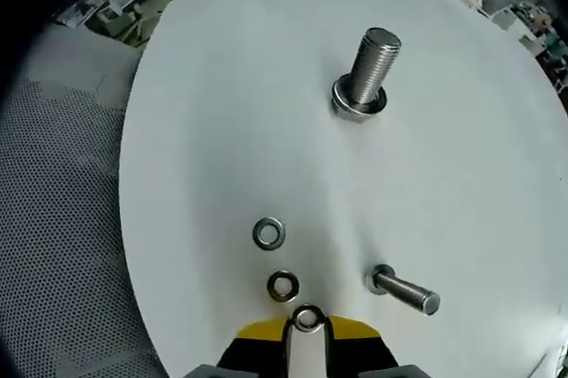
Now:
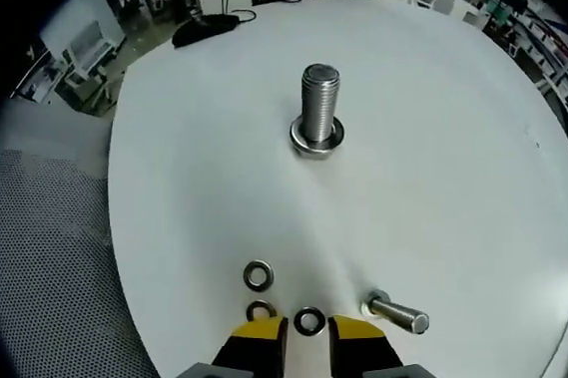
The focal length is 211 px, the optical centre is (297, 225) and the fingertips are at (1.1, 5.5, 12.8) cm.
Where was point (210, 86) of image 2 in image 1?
[255, 31]
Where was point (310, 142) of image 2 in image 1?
[352, 102]
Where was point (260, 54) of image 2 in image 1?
[316, 13]
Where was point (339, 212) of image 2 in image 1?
[364, 181]
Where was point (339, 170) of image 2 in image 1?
[373, 137]
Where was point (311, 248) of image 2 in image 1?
[329, 213]
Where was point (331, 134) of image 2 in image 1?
[374, 100]
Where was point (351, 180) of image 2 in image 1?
[384, 152]
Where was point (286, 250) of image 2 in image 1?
[303, 212]
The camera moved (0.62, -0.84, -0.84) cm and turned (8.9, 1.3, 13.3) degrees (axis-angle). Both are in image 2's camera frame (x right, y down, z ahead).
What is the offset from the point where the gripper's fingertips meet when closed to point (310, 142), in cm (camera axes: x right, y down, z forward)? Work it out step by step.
In image 1: (352, 102)
Lens distortion: too large to triangulate
Estimated depth ≈ 13.4 cm
Right of the camera ≈ 0.9 cm
Down from the camera ≈ -5.7 cm
Offset = (right, down, depth) - fingertips = (0.9, -5.7, 13.4) - (1.1, 5.5, 12.8) = (-0.2, -11.2, 0.6) cm
Between the fingers? no
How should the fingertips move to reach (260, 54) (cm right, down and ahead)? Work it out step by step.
In image 1: (316, 13)
Lens distortion: too large to triangulate
Estimated depth ≈ 18.2 cm
Right of the camera ≈ -4.4 cm
Down from the camera ≈ -20.0 cm
Offset = (right, down, depth) - fingertips = (-4.4, -20.0, 18.2) - (1.1, 5.5, 12.8) = (-5.5, -25.5, 5.4) cm
Between the fingers? no
